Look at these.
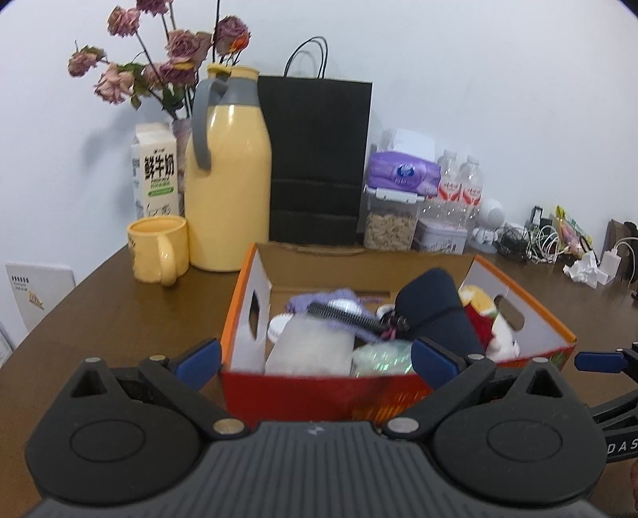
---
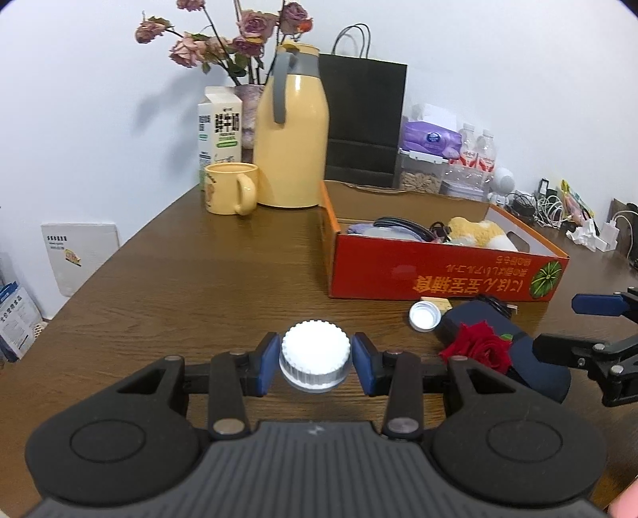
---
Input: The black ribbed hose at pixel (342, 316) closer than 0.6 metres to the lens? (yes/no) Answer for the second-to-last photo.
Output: Yes
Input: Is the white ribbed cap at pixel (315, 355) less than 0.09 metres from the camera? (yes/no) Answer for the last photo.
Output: No
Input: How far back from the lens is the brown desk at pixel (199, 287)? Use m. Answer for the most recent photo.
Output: 0.300
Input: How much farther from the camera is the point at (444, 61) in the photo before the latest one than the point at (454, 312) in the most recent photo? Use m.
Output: 0.278
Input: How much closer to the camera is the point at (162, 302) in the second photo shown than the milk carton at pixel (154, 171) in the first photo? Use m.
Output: 0.175
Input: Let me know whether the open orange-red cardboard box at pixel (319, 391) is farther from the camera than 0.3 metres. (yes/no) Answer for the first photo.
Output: No
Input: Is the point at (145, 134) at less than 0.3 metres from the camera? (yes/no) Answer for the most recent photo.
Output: No
